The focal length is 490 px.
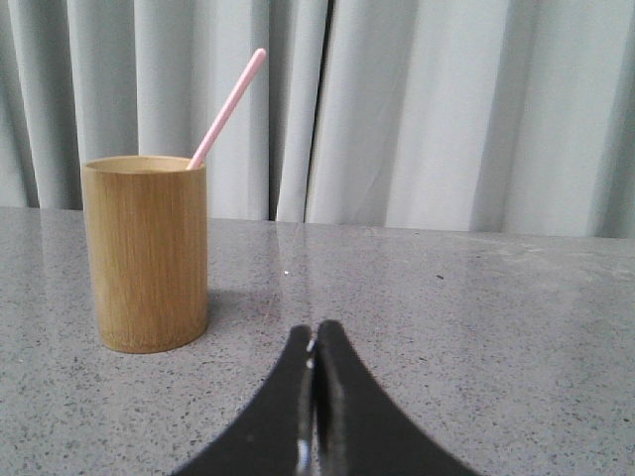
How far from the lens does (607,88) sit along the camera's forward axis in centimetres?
63.7

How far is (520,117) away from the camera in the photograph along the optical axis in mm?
684

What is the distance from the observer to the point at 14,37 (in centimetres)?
64.9

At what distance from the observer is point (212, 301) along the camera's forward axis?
43.0 cm

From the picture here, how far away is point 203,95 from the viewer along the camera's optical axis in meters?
0.69

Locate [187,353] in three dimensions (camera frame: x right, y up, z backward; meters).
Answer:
(-0.089, -0.089, -0.345)

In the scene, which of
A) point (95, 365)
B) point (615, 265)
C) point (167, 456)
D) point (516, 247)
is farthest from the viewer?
point (516, 247)

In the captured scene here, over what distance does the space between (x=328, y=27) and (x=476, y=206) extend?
31.8 centimetres

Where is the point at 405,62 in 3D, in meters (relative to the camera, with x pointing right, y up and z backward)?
(0.124, 0.223, -0.669)

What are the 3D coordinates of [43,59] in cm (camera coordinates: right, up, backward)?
(-36.8, 22.6, -67.0)

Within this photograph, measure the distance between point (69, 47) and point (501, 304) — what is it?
648 mm

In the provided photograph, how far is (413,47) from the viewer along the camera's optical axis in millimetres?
664

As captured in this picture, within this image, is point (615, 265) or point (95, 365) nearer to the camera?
point (95, 365)

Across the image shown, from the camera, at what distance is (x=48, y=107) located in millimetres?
689

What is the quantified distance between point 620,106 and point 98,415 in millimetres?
688

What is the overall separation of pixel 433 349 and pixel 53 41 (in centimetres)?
64.2

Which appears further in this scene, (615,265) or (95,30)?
(95,30)

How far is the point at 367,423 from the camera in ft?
0.24

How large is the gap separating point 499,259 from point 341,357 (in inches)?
20.85

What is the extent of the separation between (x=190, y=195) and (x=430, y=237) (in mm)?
404

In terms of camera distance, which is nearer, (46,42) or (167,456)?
(167,456)

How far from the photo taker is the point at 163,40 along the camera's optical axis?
2.137ft

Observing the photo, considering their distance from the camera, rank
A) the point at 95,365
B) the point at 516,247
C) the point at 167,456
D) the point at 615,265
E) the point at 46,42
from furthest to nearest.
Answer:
1. the point at 46,42
2. the point at 516,247
3. the point at 615,265
4. the point at 95,365
5. the point at 167,456
